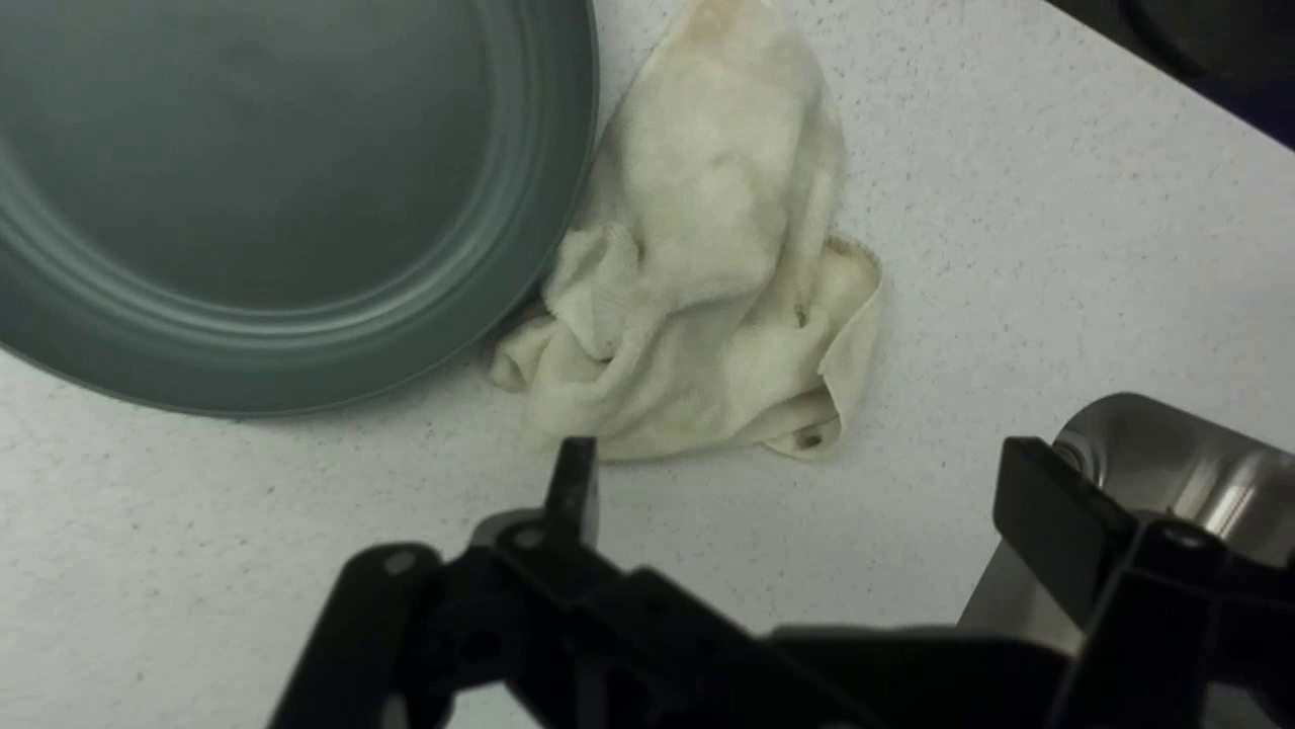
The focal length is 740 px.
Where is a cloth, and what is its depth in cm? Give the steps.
Pixel: (708, 273)
Edge pixels: (636, 460), (824, 83)
Span in the image = √((824 − 636)² + (460 − 83)²) = 421 px
Physical span ≈ 18.5 cm
Distance = focal length × physical span ÷ span in the image = 740 × 18.5 ÷ 421 = 32.5 cm
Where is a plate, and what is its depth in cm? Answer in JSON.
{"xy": [254, 152], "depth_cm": 28.4}
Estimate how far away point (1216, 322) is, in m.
0.434
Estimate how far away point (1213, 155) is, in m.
0.396
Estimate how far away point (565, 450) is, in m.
0.148
